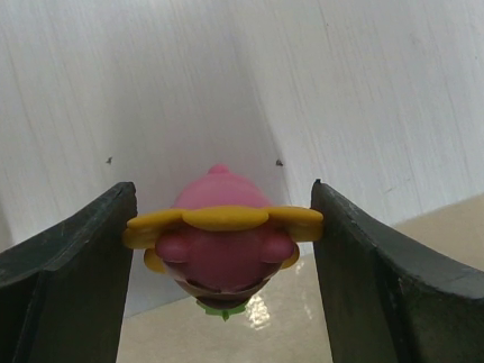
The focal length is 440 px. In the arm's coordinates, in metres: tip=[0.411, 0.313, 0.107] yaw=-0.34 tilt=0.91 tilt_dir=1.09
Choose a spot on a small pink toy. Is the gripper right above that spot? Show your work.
Small pink toy: pixel (222, 239)
Going straight down, the gripper lands at: (223, 192)
Gap right in the image ≈ -0.005 m
Gap up in the image ≈ -0.009 m
Image right, in the arm's axes = (cos(yaw), sin(yaw)) = (cos(-0.34), sin(-0.34)) = (0.943, -0.333)
Image up, in the arm's axes = (-sin(yaw), cos(yaw)) = (0.333, 0.943)
Move = gap right × image right + gap up × image up = -0.005 × (0.943, -0.333) + (-0.009) × (0.333, 0.943) = (-0.008, -0.007) m
Target = tip + move = (0.411, 0.313) + (-0.008, -0.007) = (0.403, 0.306) m
Distance to move = √((-0.008)² + (-0.007)²) = 0.011 m
Lined up (within 0.02 m)? 0.011 < 0.02, so yes
